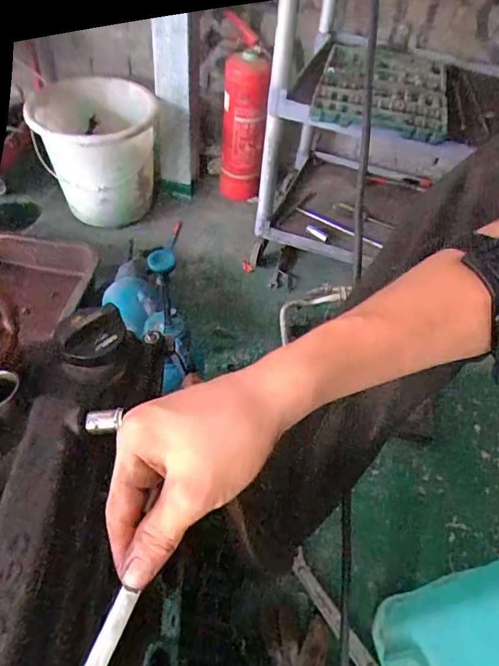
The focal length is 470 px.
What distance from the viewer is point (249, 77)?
123.6 centimetres

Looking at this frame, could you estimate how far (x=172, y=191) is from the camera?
151.6cm

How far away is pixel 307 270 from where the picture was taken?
1.369 metres

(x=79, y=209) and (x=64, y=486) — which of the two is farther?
(x=79, y=209)

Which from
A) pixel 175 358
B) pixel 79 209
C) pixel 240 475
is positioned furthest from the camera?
pixel 79 209

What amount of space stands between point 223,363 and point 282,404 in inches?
33.00

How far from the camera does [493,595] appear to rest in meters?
0.516

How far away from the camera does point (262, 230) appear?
4.335 feet

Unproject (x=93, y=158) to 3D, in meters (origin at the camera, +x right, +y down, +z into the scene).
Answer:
(-0.371, -0.415, 1.125)

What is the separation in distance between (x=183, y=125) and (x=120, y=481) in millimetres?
1257

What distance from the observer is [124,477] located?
23.6cm

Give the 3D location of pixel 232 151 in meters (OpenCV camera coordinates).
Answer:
(-0.052, -0.545, 1.423)

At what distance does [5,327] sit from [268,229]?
103.4 centimetres

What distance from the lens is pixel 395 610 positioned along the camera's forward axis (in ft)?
2.466

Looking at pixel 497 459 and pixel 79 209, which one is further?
pixel 79 209

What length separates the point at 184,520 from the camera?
225mm

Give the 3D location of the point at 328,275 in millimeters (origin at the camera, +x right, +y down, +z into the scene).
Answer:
(227, -164, 1359)

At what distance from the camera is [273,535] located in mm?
857

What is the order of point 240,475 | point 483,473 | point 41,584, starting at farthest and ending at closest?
1. point 483,473
2. point 41,584
3. point 240,475

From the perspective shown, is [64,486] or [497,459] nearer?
[64,486]

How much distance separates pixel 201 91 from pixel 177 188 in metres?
0.298

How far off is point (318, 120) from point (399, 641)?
37.96 inches

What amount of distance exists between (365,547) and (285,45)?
3.030 feet
